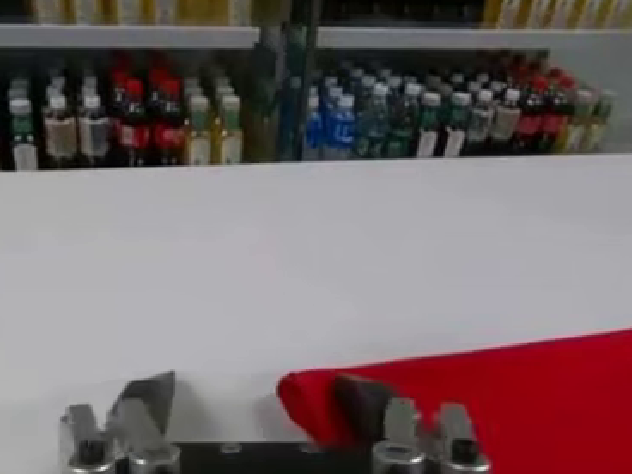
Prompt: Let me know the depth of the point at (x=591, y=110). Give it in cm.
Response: 154.9 cm.

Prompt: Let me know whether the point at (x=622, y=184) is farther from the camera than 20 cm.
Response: Yes.

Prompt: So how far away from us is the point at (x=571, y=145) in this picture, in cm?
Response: 158.7 cm.

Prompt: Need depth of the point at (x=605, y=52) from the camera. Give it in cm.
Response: 159.0 cm.

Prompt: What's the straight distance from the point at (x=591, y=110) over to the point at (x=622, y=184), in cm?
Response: 118.9 cm.

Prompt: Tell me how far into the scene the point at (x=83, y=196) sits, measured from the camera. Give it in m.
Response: 0.341 m.

